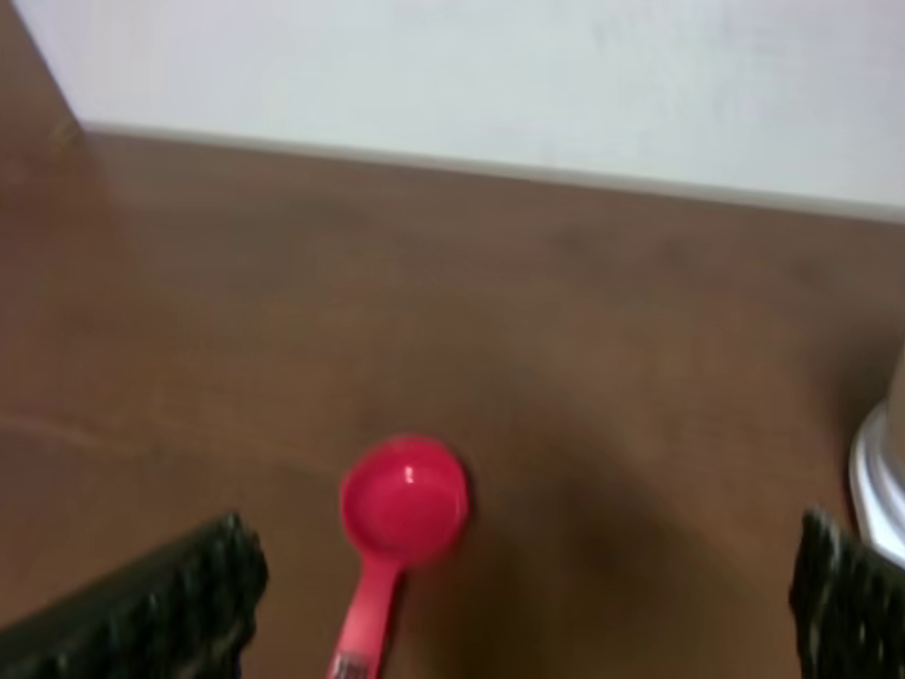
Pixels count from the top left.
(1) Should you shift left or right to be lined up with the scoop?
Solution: left
